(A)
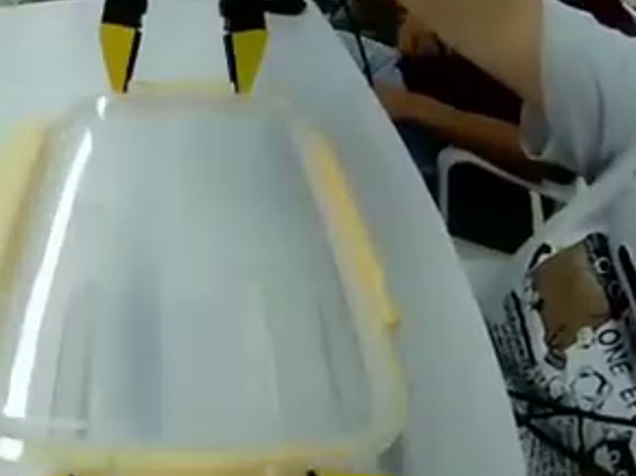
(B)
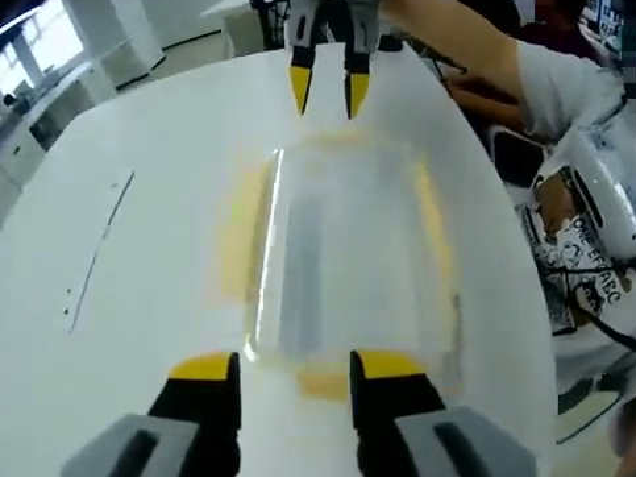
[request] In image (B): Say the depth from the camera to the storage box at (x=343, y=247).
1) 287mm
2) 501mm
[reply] 1) 287mm
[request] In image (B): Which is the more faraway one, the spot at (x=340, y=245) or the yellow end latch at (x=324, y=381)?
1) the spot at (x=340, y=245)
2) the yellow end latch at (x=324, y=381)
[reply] 1) the spot at (x=340, y=245)
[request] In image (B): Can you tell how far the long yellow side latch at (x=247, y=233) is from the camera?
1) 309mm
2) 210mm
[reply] 1) 309mm
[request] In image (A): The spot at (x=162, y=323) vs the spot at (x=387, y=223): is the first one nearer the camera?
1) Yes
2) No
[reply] 1) Yes
